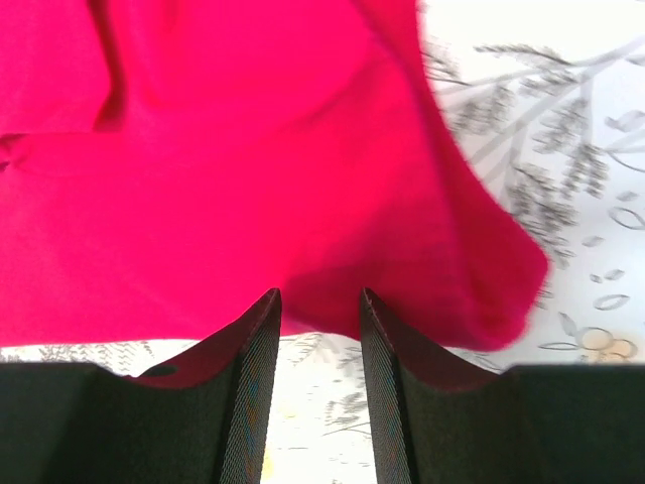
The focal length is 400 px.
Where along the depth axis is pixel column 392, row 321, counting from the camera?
10.8 cm
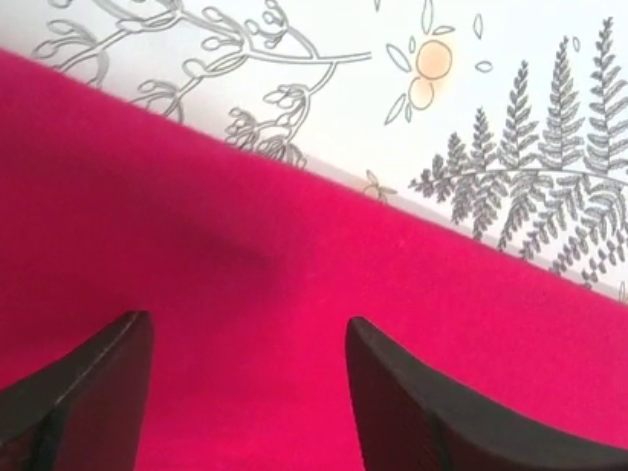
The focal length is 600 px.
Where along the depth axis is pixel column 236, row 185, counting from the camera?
15.8 cm
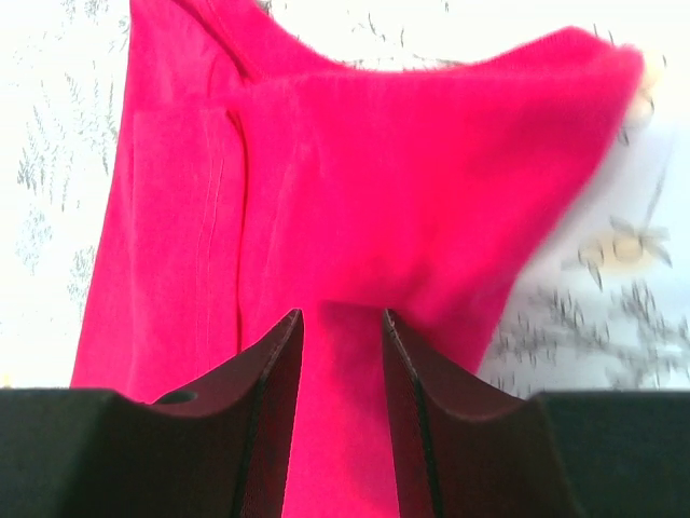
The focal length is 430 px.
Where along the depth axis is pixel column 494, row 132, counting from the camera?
12.2 cm
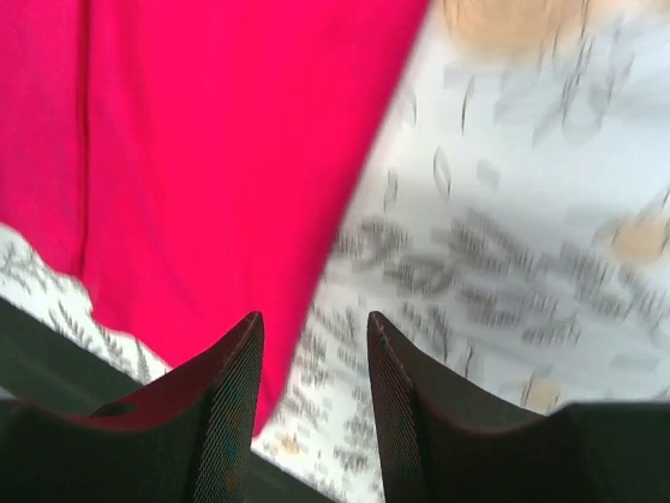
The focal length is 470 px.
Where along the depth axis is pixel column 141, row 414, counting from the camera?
6.8 cm
